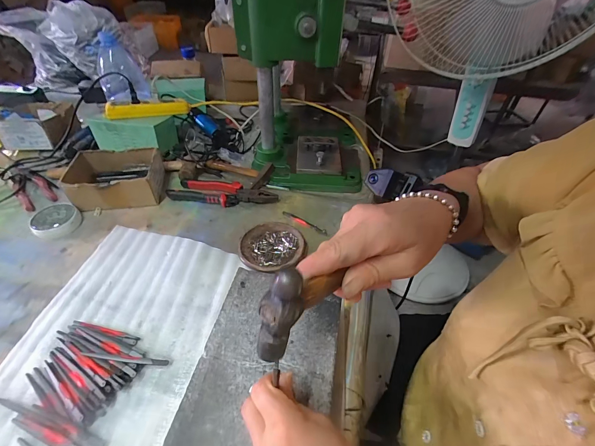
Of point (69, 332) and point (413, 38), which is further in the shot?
point (413, 38)

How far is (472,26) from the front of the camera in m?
0.547

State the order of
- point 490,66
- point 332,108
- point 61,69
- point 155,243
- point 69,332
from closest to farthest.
point 69,332
point 155,243
point 490,66
point 332,108
point 61,69

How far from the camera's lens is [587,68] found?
0.884 meters

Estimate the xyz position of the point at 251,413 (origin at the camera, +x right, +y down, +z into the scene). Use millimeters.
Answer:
(-37, 152, 237)

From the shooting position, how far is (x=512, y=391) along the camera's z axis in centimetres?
22.9

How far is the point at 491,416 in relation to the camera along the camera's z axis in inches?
9.38

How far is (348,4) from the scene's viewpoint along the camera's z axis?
70.7cm

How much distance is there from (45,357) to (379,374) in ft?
1.453

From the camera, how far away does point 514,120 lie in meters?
2.167

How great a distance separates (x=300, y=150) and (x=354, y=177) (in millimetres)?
145

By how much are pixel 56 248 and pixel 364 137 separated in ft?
2.526

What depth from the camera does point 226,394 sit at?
31.0cm

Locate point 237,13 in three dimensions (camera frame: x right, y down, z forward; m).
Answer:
(-0.108, -0.378, 0.535)

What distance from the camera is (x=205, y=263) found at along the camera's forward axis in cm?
49.9

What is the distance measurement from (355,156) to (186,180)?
40.0 cm

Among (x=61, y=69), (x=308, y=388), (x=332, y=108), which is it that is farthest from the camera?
(x=61, y=69)

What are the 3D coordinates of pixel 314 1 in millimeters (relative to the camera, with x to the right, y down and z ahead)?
(31, -399, 533)

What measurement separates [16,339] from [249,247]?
341 millimetres

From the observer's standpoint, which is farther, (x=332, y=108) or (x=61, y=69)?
(x=61, y=69)

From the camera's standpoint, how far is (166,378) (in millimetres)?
370

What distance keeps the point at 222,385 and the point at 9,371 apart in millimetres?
288
